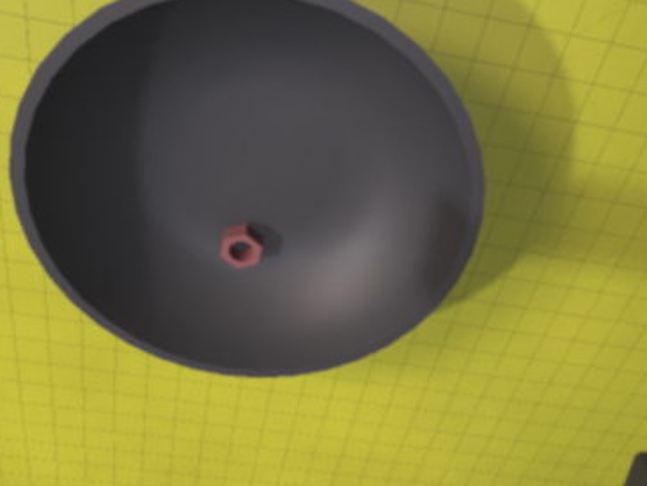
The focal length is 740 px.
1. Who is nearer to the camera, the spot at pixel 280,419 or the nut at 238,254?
Looks like the nut at 238,254.
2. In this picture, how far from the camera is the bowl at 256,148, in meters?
That's 0.180 m.
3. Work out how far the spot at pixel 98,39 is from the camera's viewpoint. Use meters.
That's 0.146 m.
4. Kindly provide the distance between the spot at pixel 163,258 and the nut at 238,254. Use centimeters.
~1.9 cm
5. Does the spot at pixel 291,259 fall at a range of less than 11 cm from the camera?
No.
